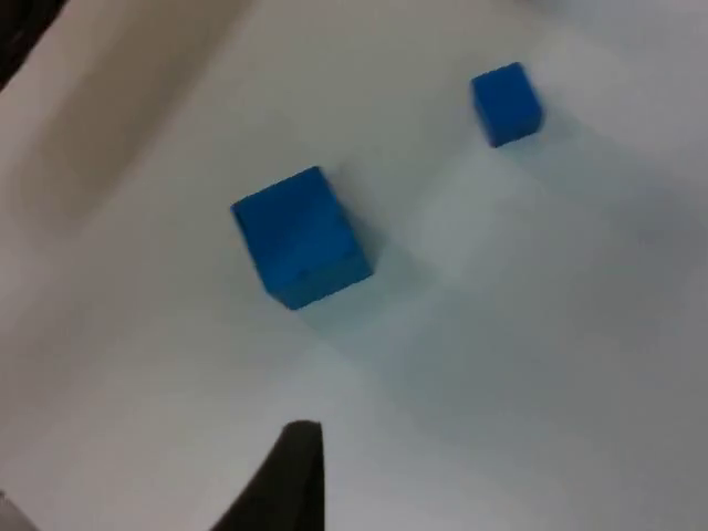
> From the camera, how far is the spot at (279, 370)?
14.1 inches or so.
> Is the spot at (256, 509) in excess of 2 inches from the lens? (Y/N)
Y.
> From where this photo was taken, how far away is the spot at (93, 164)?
16.0 inches from the camera.
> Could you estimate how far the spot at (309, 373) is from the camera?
14.0 inches, roughly.
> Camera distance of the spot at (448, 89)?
15.2 inches or so.
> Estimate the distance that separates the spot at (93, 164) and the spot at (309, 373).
That's roughly 7.2 inches.
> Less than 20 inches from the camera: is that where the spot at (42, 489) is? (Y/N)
Y.
